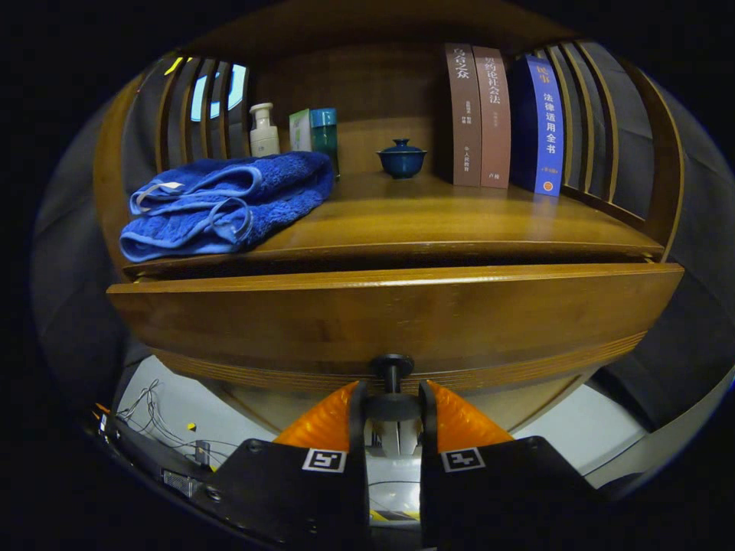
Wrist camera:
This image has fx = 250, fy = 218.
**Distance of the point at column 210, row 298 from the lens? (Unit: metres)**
0.113

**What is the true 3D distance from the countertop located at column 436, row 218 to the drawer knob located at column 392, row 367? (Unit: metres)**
0.115

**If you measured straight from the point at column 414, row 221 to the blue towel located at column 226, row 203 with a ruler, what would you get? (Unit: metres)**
0.122

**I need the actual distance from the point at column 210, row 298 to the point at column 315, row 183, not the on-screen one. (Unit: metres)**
0.170

